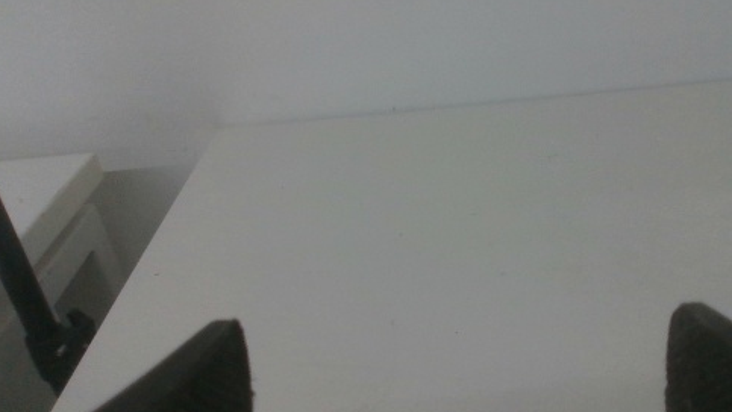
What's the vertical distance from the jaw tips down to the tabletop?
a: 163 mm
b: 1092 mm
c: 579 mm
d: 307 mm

a

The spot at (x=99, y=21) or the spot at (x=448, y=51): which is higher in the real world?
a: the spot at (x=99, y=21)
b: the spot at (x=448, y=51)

a

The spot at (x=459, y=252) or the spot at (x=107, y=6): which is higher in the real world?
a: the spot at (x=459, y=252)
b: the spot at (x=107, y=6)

b

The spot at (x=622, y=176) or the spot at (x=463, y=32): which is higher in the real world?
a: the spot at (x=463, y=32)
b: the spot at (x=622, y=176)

a

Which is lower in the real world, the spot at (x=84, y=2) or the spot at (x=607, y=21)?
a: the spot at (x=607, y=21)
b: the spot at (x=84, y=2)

a

